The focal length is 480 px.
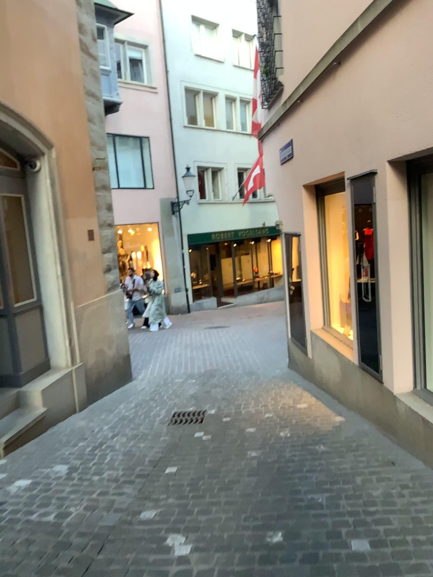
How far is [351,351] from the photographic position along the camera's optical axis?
454 centimetres

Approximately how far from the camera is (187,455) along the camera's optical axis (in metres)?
3.81

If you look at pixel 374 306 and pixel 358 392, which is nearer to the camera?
pixel 374 306

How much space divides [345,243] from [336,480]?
83.4 inches

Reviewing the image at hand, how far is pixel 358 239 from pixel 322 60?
1686mm

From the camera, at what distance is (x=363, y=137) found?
376 centimetres

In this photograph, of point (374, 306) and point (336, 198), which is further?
point (336, 198)

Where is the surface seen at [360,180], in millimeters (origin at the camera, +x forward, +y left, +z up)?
(4148, -1248, 875)

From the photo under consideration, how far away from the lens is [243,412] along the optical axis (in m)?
4.80

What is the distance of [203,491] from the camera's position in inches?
122

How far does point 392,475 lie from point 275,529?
0.98 meters

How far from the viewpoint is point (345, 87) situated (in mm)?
4113

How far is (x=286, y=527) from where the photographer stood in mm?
2541

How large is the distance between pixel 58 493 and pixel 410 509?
217 cm

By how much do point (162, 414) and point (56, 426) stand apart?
104 cm

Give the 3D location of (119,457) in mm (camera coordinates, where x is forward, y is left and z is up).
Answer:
(3818, 759, -1387)

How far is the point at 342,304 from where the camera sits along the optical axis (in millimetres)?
4605

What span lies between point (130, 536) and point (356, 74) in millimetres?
3627

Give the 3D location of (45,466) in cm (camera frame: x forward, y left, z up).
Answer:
(367, 129, -140)

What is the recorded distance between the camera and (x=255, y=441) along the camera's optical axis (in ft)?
13.0
